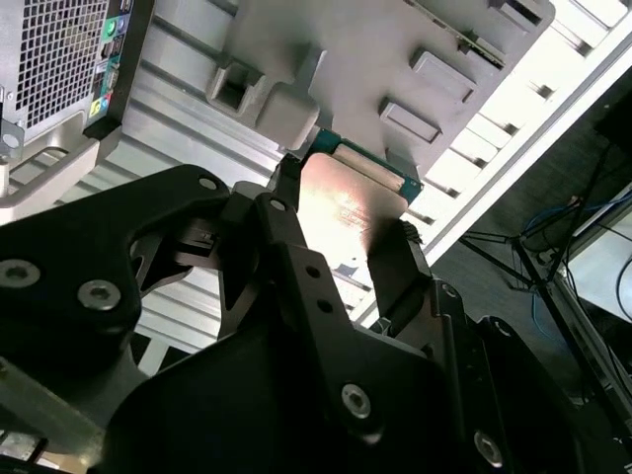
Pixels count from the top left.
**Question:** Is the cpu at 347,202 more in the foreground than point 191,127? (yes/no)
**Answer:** yes

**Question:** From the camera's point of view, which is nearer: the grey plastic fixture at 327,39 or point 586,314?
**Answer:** the grey plastic fixture at 327,39

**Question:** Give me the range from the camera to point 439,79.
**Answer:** 0.318 m

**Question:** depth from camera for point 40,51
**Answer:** 0.224 m

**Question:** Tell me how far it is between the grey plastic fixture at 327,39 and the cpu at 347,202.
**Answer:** 0.229 m

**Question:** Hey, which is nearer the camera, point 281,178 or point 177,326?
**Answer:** point 281,178

